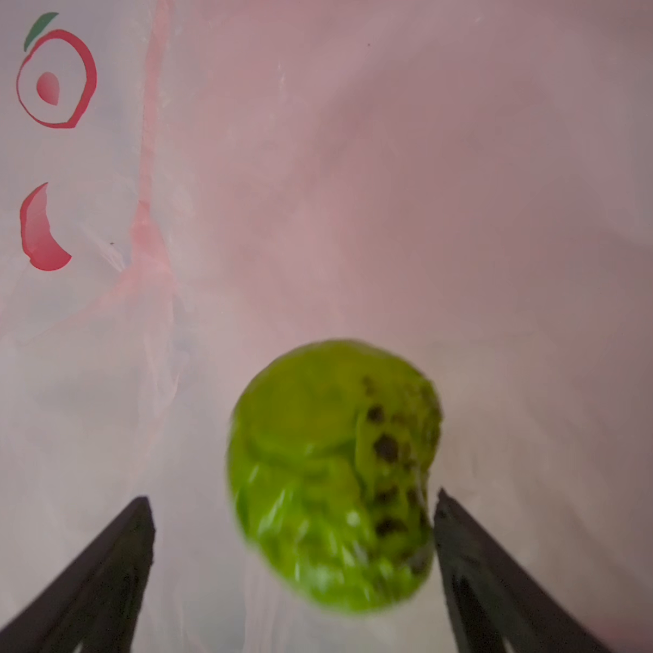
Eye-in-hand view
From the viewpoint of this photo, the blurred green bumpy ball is 9 cm away.
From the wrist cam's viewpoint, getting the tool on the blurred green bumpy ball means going up.
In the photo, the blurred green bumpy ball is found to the right of the gripper.
